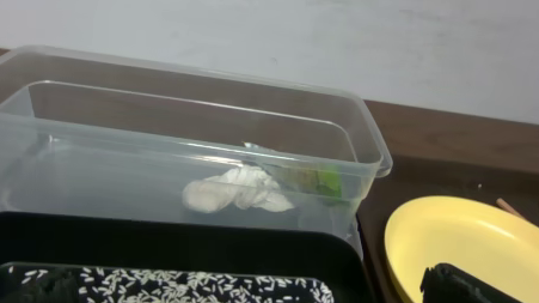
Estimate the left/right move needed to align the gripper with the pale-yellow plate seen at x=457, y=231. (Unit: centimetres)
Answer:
Estimate: 19.5 cm right.
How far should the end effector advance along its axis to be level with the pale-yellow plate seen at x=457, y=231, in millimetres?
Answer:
Estimated 220 mm.
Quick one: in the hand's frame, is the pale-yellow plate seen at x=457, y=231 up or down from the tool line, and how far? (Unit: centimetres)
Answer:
You'd move 15.6 cm down.
